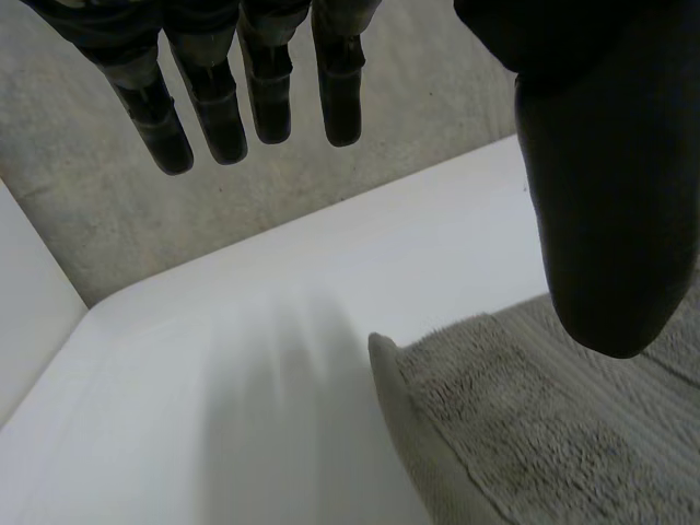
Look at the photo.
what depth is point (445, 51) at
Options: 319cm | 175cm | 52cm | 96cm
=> 52cm
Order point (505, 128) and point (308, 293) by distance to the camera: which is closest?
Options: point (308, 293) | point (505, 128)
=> point (308, 293)
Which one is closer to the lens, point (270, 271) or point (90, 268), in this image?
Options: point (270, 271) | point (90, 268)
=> point (270, 271)
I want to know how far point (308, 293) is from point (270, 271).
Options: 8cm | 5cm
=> 8cm
